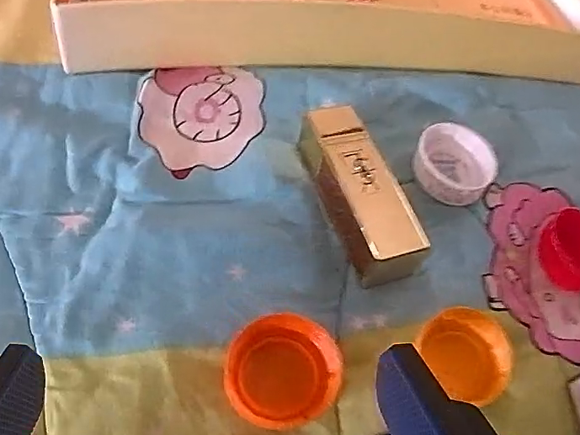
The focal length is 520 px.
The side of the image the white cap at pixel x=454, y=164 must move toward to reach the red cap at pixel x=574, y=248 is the right.
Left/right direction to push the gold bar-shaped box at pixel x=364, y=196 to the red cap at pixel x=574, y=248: right.
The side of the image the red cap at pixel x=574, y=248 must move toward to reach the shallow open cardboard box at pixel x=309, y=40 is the left.
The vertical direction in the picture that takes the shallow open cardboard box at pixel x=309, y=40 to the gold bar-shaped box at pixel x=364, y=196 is down.
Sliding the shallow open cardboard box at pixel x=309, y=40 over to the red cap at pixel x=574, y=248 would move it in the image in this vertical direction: down.
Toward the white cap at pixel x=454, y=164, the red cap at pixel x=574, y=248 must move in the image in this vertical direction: up.
